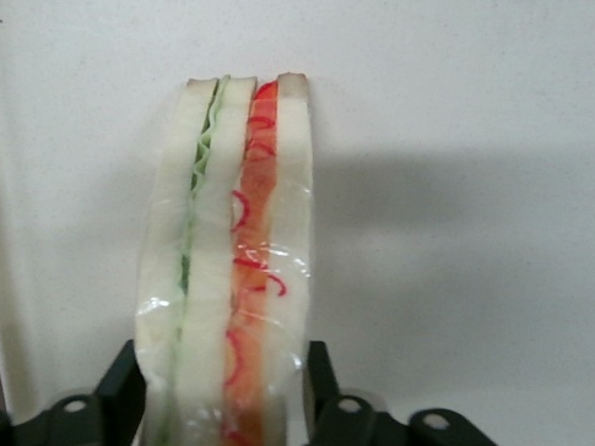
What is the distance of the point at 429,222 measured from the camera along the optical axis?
0.20 meters

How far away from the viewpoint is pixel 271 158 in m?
0.14

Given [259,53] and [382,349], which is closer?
[259,53]

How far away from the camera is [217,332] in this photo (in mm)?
125

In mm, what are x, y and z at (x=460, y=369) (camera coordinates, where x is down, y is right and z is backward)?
(66, 73, -221)

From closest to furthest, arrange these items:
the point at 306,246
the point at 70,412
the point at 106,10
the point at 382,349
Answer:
the point at 70,412
the point at 306,246
the point at 106,10
the point at 382,349

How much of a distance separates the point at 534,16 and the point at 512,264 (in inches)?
3.91

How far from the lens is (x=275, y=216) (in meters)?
0.14

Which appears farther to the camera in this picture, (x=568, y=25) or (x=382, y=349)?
(x=382, y=349)

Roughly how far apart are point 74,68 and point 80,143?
3.0cm

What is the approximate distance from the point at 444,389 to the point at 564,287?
69 millimetres

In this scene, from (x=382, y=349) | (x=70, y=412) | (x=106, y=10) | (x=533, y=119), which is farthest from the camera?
(x=382, y=349)

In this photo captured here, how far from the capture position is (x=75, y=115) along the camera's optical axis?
0.18 meters

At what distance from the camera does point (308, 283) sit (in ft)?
0.43

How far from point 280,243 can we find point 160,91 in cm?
9.1

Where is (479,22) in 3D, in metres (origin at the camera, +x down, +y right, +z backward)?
(-0.077, 0.069, -0.184)

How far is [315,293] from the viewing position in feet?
0.68

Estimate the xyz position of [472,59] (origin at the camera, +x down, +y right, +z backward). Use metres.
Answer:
(-0.064, 0.068, -0.187)

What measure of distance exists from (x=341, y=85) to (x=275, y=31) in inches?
1.30

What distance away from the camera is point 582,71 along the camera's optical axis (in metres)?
0.19

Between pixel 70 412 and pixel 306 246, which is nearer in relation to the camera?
pixel 70 412

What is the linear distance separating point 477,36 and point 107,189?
0.521ft

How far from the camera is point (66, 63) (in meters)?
0.18
